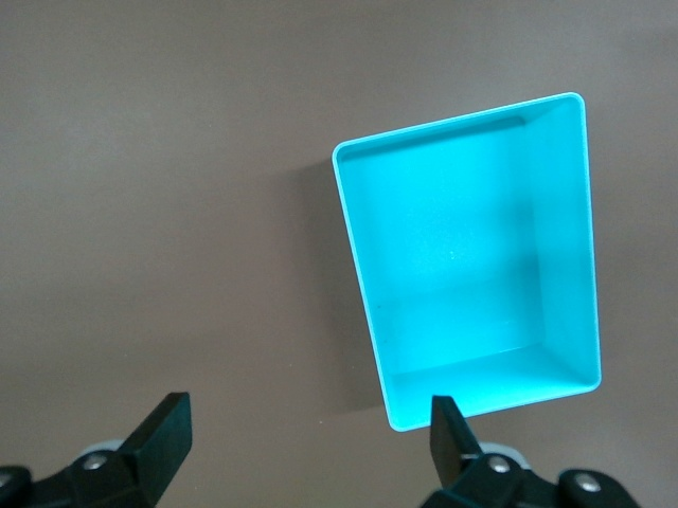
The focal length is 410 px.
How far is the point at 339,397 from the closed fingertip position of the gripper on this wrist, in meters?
0.412

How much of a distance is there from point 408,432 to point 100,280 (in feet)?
1.487

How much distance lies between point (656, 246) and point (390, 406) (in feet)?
1.298

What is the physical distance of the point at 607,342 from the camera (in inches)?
21.57

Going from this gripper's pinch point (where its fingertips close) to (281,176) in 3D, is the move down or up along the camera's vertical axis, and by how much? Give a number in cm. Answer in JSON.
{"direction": "up", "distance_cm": 15.3}

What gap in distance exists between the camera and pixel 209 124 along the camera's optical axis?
466 mm

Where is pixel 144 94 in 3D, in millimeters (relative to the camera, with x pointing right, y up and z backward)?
(-221, 181, -456)

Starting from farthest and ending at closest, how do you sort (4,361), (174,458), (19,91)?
1. (4,361)
2. (19,91)
3. (174,458)

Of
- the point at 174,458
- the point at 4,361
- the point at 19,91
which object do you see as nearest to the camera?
the point at 174,458

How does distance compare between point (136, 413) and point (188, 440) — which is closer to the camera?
point (188, 440)

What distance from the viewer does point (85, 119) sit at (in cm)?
46.0

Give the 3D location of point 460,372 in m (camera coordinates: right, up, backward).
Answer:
(0.153, -0.150, -0.527)

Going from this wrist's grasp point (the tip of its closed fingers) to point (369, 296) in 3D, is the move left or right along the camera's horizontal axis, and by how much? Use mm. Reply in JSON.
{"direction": "right", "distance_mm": 46}

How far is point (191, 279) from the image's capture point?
0.508 metres

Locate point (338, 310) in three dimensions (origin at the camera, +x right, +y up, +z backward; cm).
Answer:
(-0.4, -7.0, -52.4)

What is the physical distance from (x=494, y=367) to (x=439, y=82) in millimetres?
354

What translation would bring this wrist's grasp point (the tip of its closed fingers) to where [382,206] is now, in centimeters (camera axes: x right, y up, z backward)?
(6.1, 11.8, -33.1)

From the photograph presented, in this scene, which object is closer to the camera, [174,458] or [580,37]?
[174,458]

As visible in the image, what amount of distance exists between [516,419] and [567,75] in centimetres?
45.0

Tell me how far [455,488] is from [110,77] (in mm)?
520

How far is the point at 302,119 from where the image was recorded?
46.8 centimetres

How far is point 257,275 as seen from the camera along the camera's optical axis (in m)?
0.510

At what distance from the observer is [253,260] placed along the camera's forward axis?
50.5 centimetres

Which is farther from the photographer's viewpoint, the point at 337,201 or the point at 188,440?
the point at 337,201

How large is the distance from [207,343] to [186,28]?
0.372 metres

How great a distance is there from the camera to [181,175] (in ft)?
1.569

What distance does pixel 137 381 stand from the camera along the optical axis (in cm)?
53.9
